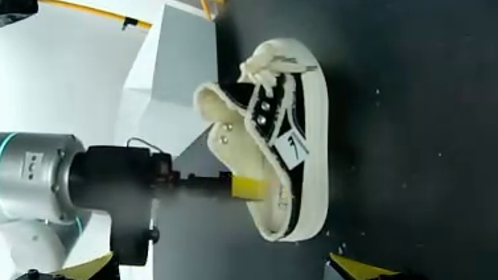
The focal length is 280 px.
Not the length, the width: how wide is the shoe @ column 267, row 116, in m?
About 0.12 metres
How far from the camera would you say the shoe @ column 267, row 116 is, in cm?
About 27 centimetres
